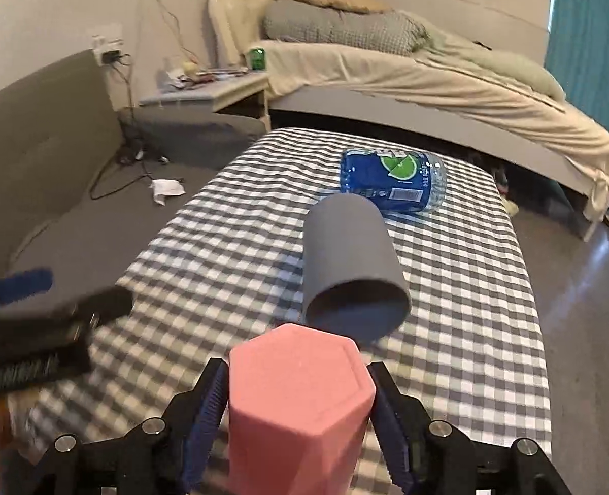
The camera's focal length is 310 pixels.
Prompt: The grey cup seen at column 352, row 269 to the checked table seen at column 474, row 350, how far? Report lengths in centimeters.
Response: 12.8 centimeters.

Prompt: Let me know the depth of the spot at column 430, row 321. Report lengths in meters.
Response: 0.233 meters.

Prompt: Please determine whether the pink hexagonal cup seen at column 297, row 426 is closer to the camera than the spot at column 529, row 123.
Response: Yes.

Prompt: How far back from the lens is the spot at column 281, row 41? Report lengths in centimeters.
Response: 139.8 centimeters.

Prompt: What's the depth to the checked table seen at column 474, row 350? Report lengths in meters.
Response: 0.210 meters.

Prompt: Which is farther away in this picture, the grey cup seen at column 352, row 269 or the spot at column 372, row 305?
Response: The spot at column 372, row 305.

